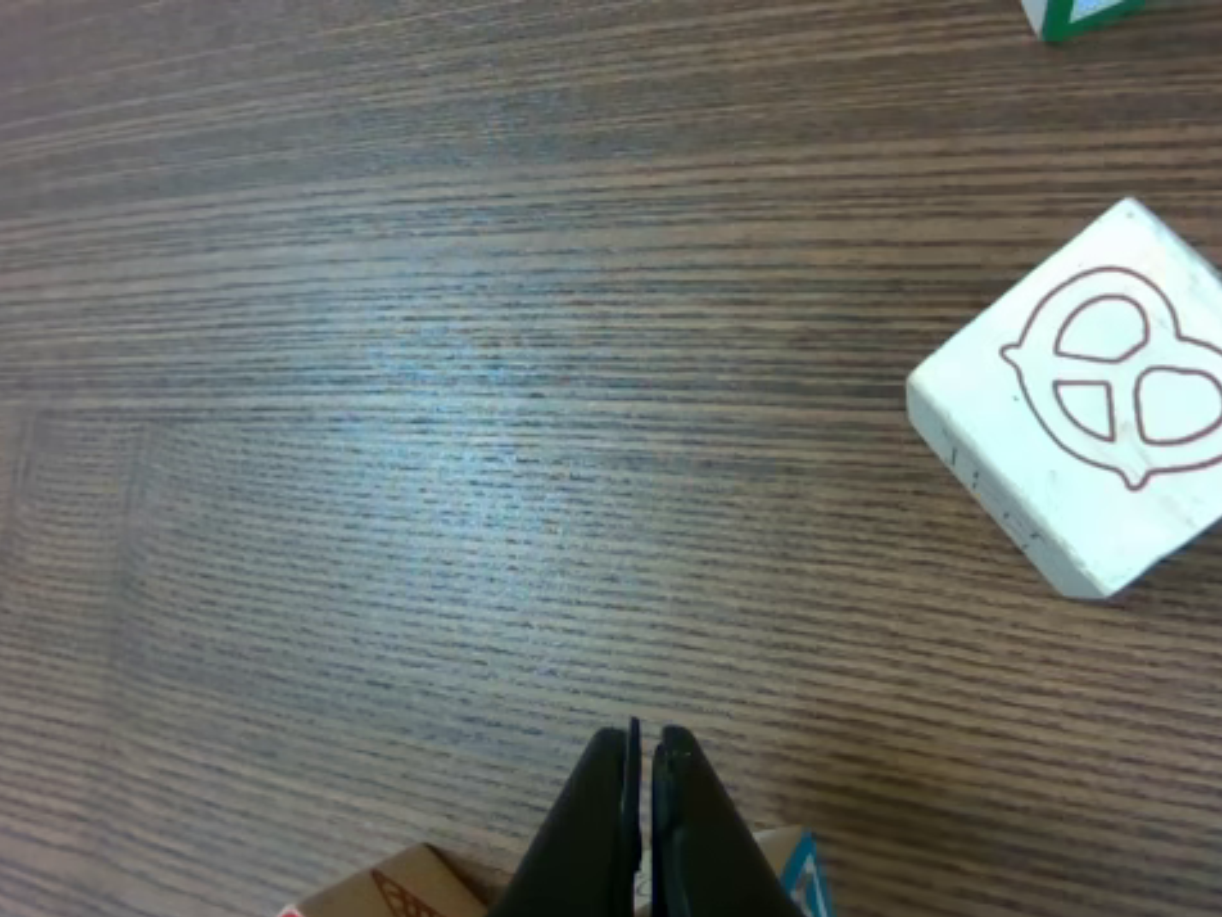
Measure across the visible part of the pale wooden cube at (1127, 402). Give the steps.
Actual size ≈ 3.0 cm
Edges: (1026, 277), (1220, 517)
Apparent size = √((1220 - 1026)² + (517 - 277)²) = 309 px
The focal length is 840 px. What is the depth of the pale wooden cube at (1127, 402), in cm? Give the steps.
Distance = focal length × actual size / apparent size = 840 × 3.0 / 309 = 8.2 cm
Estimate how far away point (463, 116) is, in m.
0.15
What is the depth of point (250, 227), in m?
0.17
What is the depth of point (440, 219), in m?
0.15
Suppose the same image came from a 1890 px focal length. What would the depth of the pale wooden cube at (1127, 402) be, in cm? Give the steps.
Distance = focal length × actual size / apparent size = 1890 × 3.0 / 309 = 18.3 cm
